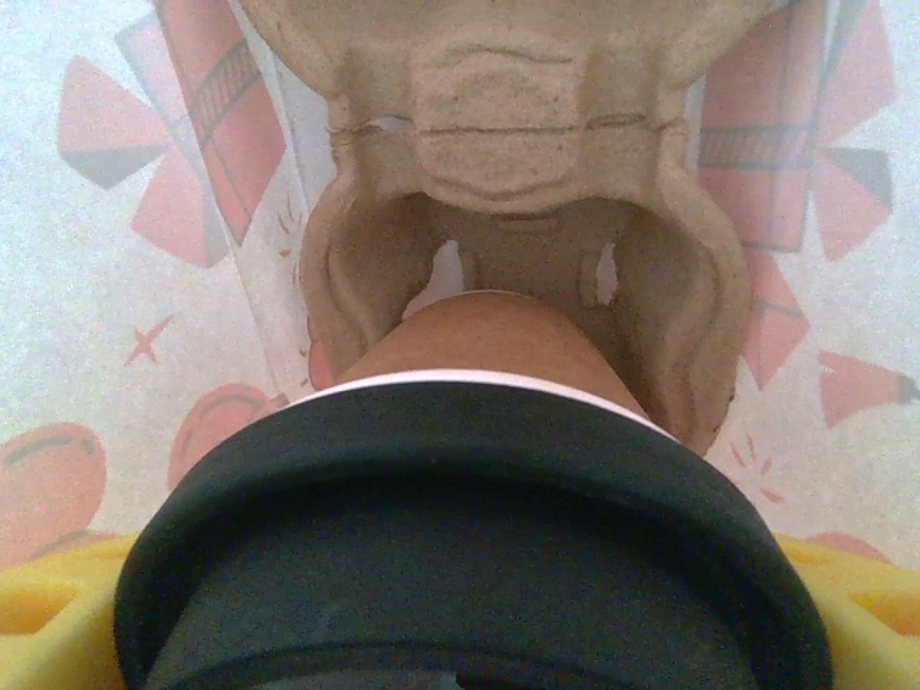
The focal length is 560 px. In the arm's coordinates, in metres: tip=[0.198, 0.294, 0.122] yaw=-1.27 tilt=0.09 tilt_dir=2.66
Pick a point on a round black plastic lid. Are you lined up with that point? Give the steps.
Round black plastic lid: pixel (475, 559)
Where the gripper would land: (485, 299)
Error right in the image ≈ 0.002 m
Error up in the image ≈ 0.031 m (measured parallel to the ground, though from here the point appears below the landing spot)
Image right, in the arm's axes = (cos(yaw), sin(yaw)) = (cos(-1.27), sin(-1.27)) = (0.296, -0.955)
Image up, in the arm's axes = (-sin(yaw), cos(yaw)) = (0.955, 0.296)
Move = error right * image right + error up * image up = 0.002 * (0.296, -0.955) + 0.031 * (0.955, 0.296) = (0.030, 0.007) m
New position = tip + move = (0.198, 0.294) + (0.030, 0.007) = (0.228, 0.301) m
Distance to move = sqrt(0.030^2 + 0.007^2) = 0.031 m
Lined up (within 0.02 m)? 0.031 >= 0.02, so no
